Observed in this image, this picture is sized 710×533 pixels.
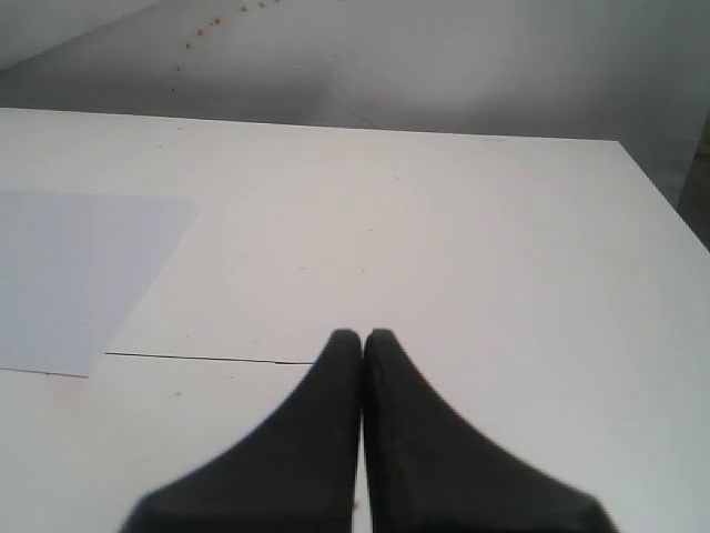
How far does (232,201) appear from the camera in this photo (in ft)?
1.68

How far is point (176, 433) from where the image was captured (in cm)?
30.4

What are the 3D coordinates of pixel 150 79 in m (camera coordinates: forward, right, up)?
(0.723, -0.267, 0.216)

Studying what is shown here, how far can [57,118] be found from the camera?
2.173ft

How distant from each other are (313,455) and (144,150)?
1.936ft

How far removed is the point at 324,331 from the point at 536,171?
0.33 meters

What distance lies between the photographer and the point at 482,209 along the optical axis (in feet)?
1.70

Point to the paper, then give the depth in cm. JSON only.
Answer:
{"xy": [78, 272], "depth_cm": 41.8}

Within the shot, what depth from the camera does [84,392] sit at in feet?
1.07

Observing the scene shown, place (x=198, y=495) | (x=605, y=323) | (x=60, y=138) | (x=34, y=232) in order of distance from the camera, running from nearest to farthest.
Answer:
(x=198, y=495)
(x=605, y=323)
(x=34, y=232)
(x=60, y=138)

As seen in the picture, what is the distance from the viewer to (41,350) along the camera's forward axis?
0.35 metres

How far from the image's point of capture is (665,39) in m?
0.64

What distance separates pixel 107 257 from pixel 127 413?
0.16 metres

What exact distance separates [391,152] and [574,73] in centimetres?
25.4

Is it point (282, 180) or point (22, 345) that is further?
point (282, 180)

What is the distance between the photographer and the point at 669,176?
29.06 inches

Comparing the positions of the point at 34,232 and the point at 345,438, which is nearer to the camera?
the point at 345,438

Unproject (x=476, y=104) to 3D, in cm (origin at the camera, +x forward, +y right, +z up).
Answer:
(70.2, 15.7, 17.8)
